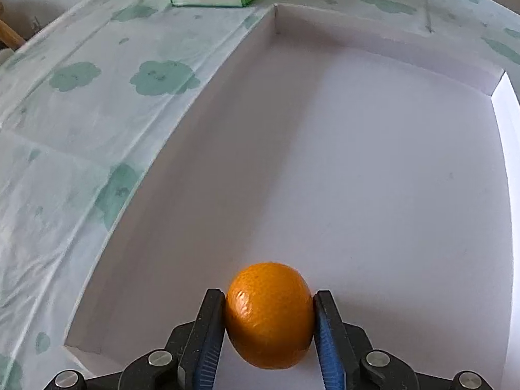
> Jaw opening for the smooth orange at pixel column 269, row 305? Tell me briefly.
About 3.0 cm, judging by the image.
> What distance is there between the smooth orange at pixel column 269, row 305 and the white tray at pixel column 360, row 154? Tell me briefly.
Looks like 11.5 cm.
> Which is further into the scene, the white tray or the smooth orange at pixel column 269, row 305? Answer in a sentence.
The more distant is the white tray.
